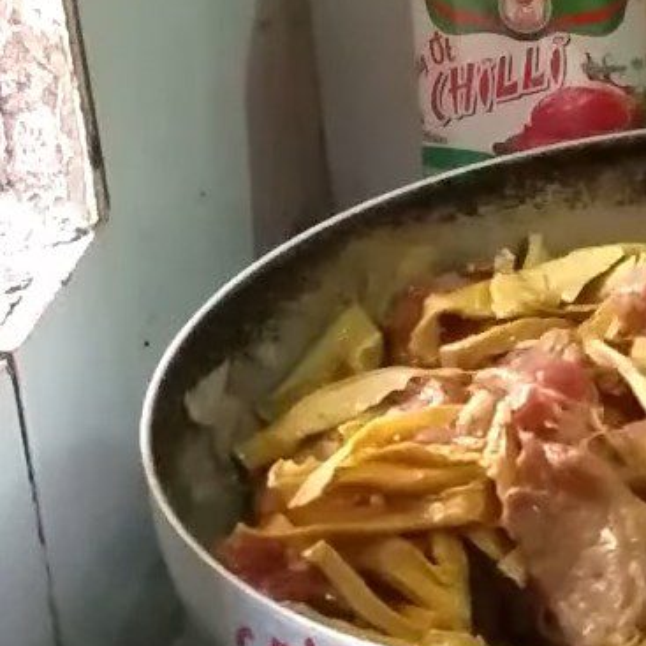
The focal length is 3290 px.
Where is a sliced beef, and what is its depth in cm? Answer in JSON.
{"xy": [588, 544], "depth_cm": 75.5}
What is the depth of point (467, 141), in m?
0.948
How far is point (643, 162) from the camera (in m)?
0.889
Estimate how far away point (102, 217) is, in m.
0.850
